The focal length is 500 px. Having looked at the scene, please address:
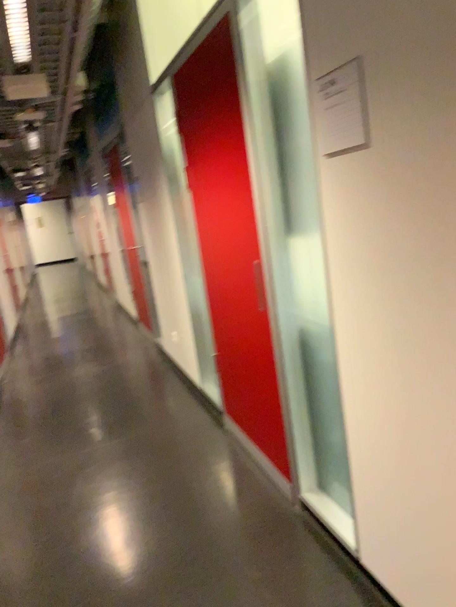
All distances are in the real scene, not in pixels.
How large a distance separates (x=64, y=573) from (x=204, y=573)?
591mm

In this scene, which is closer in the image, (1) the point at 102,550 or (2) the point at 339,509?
(2) the point at 339,509

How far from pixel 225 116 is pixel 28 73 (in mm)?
1357

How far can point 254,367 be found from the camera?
256cm

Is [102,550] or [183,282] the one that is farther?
[183,282]

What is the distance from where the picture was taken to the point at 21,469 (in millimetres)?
2998

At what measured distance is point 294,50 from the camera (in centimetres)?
175

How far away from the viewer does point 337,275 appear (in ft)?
5.30

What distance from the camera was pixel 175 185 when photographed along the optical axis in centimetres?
350

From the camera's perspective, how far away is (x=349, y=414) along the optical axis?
1.69 m

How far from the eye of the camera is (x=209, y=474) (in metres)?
2.65

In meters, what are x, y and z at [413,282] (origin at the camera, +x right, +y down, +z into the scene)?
(0.45, -0.04, 1.23)

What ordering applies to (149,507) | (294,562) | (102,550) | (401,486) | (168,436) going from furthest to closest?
1. (168,436)
2. (149,507)
3. (102,550)
4. (294,562)
5. (401,486)

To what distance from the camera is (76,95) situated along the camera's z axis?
11.9ft

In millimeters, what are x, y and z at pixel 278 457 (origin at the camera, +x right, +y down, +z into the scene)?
(255, 805, 2521)

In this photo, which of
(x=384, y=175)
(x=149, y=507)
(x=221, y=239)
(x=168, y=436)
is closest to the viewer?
(x=384, y=175)

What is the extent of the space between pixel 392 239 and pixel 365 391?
1.74 ft

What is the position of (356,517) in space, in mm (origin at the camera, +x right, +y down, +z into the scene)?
(460, 784, 1795)

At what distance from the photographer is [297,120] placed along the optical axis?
6.17 ft

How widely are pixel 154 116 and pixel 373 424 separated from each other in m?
2.77

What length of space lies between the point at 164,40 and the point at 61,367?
3.09 m

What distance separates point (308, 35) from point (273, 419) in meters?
1.68

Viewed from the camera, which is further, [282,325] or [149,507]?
[149,507]
